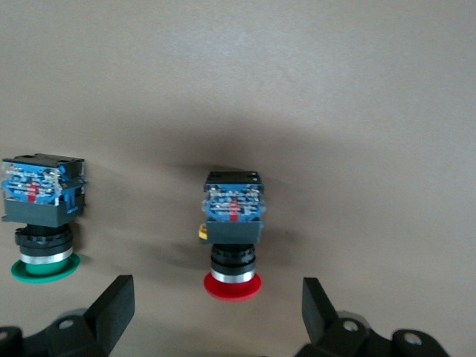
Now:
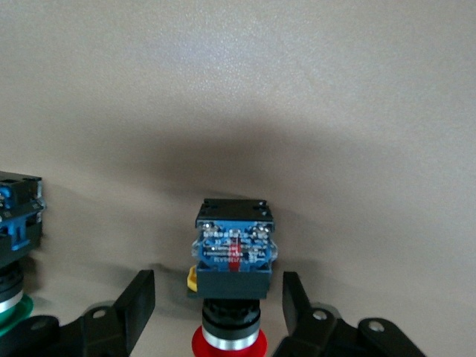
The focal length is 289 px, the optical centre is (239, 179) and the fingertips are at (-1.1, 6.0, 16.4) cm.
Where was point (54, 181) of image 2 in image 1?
[94, 161]
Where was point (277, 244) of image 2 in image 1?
[266, 202]
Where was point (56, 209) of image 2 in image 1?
[95, 184]
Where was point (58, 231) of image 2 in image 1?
[97, 201]
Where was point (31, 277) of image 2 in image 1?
[78, 237]
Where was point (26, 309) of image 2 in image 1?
[74, 263]
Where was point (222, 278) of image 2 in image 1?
[225, 227]
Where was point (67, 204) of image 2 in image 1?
[104, 179]
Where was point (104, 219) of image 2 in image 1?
[133, 191]
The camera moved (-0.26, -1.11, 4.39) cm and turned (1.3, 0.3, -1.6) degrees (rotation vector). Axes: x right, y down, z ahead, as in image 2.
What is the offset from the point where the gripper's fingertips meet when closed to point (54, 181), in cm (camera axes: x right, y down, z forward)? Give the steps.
In image 1: (94, 161)
Lens distortion: small
Without the rotation = (94, 161) rotated by (-1.3, -0.3, 1.6) degrees = (93, 163)
Shift in x = 93 - 54 = 39 px
Pixels from centre = 93 - 239 = -146 px
Depth = (focal length * move right - pixels from centre * move ahead) / shift = (289 * (-0.26) - (-146) * 4.39) / 39 = (-75.14 - (-640.94)) / 39 = 565.8 / 39 = 14.5 cm
Right of the camera = (x - centre x) * depth / focal length = (54 - 239) * 14.5 / 289 = -9.3 cm
Down from the camera = (y - centre y) * depth / focal length = (181 - 179) * 14.5 / 289 = 0.1 cm
From the fingertips = (right, down, depth) - fingertips = (-9.3, 0.1, 14.5) - (-1.1, 6.0, 16.4) = (-8.2, -5.9, -1.9) cm
Would the fingertips close on that exact spot? no
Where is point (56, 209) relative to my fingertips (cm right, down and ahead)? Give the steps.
In image 1: (95, 184)
Lens distortion: small
Without the rotation = (95, 184) rotated by (-1.3, -0.3, 1.6) degrees = (93, 187)
Shift in x = 93 - 56 = 37 px
Pixels from centre = 93 - 239 = -146 px
Depth = (focal length * move right - pixels from centre * move ahead) / shift = (289 * (-0.26) - (-146) * 4.39) / 37 = (-75.14 - (-640.94)) / 37 = 565.8 / 37 = 15.3 cm
Right of the camera = (x - centre x) * depth / focal length = (56 - 239) * 15.3 / 289 = -9.7 cm
Down from the camera = (y - centre y) * depth / focal length = (209 - 179) * 15.3 / 289 = 1.6 cm
From the fingertips = (right, down, depth) - fingertips = (-9.7, 1.6, 15.3) - (-1.1, 6.0, 16.4) = (-8.6, -4.4, -1.1) cm
Would the fingertips close on that exact spot? no
